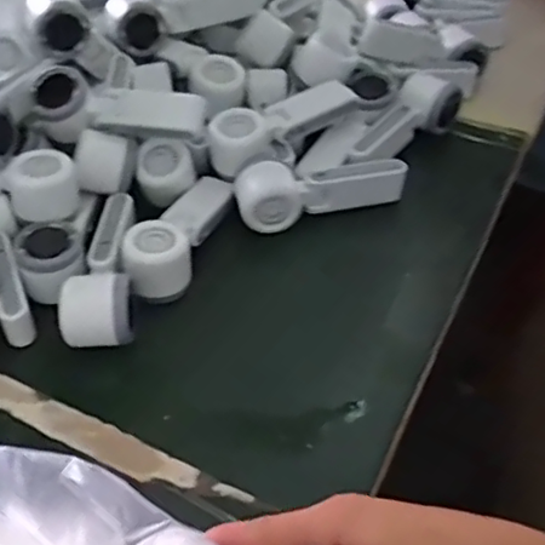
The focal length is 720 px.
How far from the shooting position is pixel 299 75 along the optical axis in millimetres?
781

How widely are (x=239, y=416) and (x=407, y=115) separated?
413mm

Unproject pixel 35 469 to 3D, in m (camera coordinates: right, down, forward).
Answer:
(-0.128, 0.106, 0.389)

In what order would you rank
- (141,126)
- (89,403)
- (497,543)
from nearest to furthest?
(497,543) < (89,403) < (141,126)

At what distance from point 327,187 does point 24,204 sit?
284 millimetres

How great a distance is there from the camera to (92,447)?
20.97 inches

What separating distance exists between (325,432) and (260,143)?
0.297m

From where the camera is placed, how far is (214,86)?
744 mm

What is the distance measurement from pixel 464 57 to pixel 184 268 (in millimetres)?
434

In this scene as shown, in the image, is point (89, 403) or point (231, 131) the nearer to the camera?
point (89, 403)

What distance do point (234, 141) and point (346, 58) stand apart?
168 mm

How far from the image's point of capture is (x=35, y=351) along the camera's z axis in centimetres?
59.0

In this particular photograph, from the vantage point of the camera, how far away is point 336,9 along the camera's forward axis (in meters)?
0.884

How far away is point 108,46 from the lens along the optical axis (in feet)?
2.490

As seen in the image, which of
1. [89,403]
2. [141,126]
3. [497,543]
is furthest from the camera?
[141,126]

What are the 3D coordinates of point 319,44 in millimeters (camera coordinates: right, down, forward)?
(48, -237, 744)

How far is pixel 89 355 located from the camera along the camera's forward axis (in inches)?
22.96

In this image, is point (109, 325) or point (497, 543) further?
point (109, 325)

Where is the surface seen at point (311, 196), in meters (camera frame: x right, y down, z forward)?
(0.038, -0.074, 0.704)

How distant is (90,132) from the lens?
67.4 centimetres

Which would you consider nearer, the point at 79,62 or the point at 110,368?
the point at 110,368

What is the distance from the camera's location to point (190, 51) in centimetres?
78.6

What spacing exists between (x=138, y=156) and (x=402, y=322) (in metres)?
0.294
